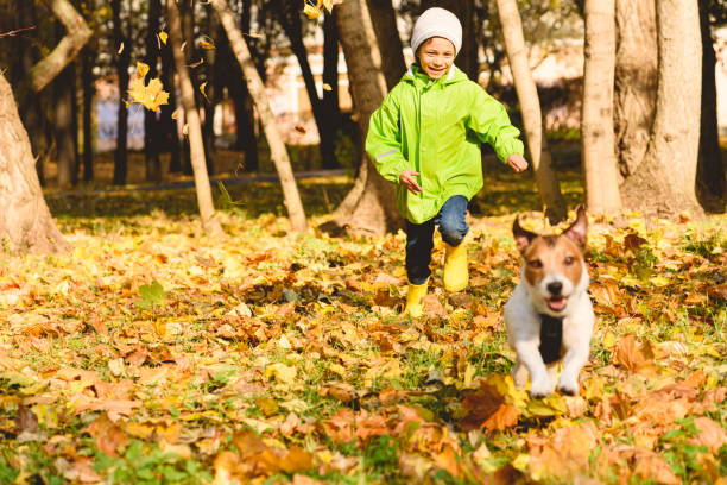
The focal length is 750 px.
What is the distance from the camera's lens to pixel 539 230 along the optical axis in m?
8.30

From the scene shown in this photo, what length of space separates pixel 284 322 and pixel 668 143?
17.1 ft

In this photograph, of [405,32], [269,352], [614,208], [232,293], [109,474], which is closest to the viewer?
[109,474]

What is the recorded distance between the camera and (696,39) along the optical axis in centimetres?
805

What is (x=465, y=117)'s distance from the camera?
4449 mm

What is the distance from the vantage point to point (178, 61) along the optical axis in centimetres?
890

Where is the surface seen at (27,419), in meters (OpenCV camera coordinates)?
(-1.41, 0.74, 3.14)

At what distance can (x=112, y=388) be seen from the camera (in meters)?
3.61

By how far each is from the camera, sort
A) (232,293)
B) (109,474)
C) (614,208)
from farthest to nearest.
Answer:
(614,208)
(232,293)
(109,474)

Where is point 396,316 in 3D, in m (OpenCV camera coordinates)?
(0.22, 0.50, 5.00)

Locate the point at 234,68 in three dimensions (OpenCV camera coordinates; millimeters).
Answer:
(-5178, -6991, 30094)

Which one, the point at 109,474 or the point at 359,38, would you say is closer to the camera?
the point at 109,474

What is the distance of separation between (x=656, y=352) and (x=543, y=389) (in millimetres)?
1243

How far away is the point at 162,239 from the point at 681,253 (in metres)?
6.03

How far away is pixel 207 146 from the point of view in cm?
2581

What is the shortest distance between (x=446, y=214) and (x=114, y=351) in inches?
84.4

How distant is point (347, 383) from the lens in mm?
3742

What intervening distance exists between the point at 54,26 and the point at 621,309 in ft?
77.2

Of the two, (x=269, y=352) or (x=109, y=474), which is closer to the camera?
(x=109, y=474)

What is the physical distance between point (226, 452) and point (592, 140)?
6492 mm

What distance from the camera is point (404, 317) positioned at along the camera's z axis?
16.2 feet

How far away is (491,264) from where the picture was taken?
6.39 m

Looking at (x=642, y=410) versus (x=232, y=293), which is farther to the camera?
(x=232, y=293)
